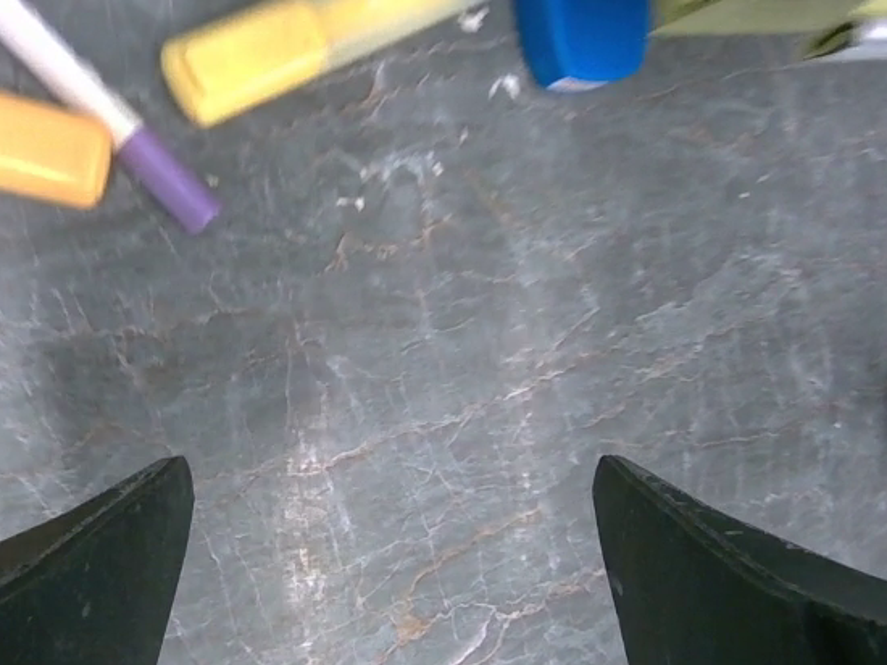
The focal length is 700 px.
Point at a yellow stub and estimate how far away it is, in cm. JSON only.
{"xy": [7, 144], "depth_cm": 17.3}
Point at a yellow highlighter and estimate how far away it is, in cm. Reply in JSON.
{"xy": [236, 63], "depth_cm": 19.2}
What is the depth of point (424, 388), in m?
0.247
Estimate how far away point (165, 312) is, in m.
0.209
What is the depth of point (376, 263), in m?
0.235
